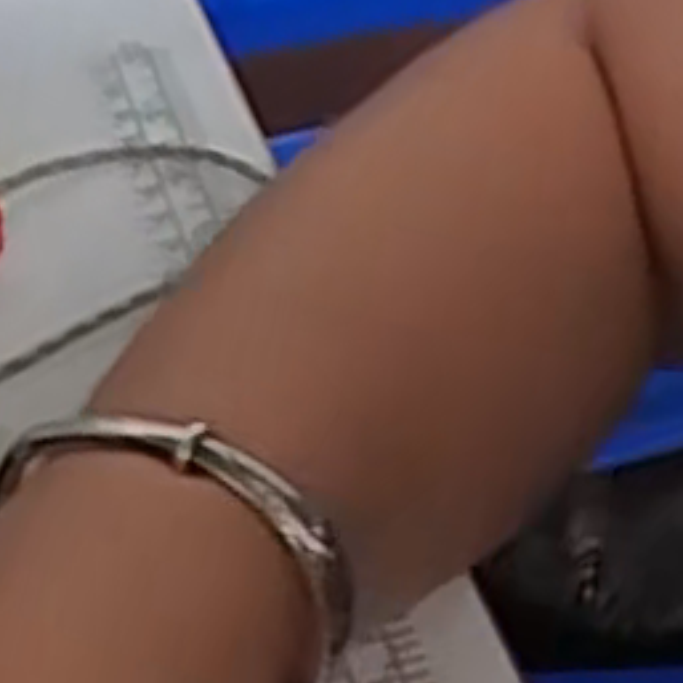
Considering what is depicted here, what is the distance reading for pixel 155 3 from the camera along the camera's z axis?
45.8 centimetres

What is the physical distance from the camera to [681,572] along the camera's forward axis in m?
0.815

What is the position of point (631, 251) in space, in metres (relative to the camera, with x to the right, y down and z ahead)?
(0.052, -0.016, 0.317)

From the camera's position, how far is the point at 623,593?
823 mm

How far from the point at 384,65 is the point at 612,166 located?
21.92 inches

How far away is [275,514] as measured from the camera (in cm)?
25.3

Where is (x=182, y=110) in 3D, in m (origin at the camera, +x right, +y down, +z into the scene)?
(-0.040, -0.057, 0.434)

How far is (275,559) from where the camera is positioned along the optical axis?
0.250 metres

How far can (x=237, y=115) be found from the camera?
425 millimetres

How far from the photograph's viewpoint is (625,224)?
0.315 meters

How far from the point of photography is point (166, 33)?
0.450 meters

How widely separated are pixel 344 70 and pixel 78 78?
16.89 inches

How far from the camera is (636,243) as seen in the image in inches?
12.52

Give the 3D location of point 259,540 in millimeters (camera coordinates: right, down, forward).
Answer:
(-12, 28, 249)
